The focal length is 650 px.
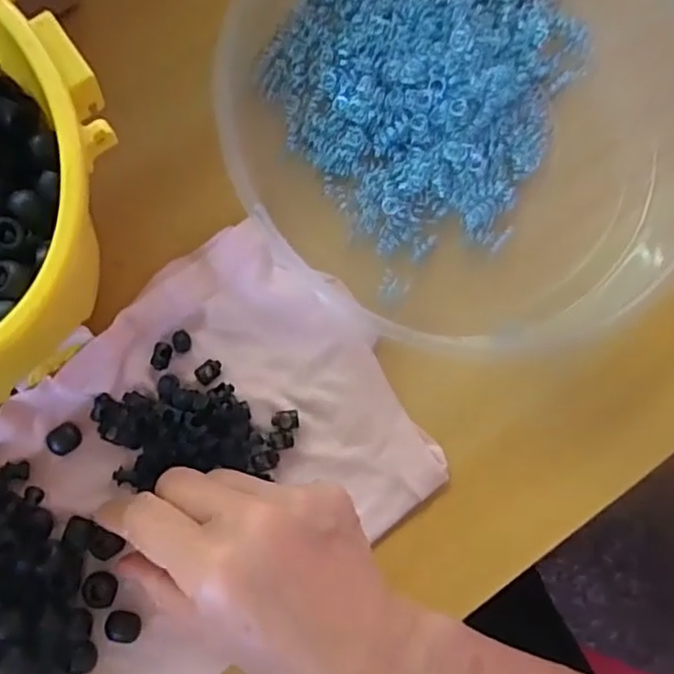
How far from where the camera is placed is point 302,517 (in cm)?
22.8

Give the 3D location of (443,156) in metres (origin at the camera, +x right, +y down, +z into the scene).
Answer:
(0.048, -0.084, 0.334)

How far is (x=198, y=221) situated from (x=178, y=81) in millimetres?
71

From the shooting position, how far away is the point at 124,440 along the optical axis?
28.2 centimetres

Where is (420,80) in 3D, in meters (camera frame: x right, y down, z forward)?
(0.037, -0.119, 0.331)

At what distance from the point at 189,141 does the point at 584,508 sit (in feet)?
0.860

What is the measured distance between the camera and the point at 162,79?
0.330 metres

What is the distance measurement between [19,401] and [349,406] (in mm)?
150

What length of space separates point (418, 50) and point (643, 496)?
0.684 meters

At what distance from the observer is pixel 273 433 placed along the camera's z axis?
0.297 metres

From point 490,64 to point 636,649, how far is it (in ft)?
2.466

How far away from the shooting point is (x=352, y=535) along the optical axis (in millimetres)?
242

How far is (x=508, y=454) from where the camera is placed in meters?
0.328

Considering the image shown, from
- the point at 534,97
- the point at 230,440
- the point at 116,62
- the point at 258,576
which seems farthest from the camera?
the point at 534,97

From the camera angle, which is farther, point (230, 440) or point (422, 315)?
point (422, 315)

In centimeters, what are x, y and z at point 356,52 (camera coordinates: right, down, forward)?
(0.7, -13.4, 33.5)

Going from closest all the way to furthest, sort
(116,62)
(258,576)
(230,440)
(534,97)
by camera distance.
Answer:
(258,576)
(230,440)
(116,62)
(534,97)

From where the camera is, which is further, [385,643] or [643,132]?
[643,132]

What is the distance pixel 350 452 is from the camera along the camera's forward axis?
304 mm

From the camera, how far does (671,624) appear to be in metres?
0.844

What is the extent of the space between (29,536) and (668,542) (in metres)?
0.800

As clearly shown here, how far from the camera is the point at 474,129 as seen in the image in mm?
337

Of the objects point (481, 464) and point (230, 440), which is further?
point (481, 464)
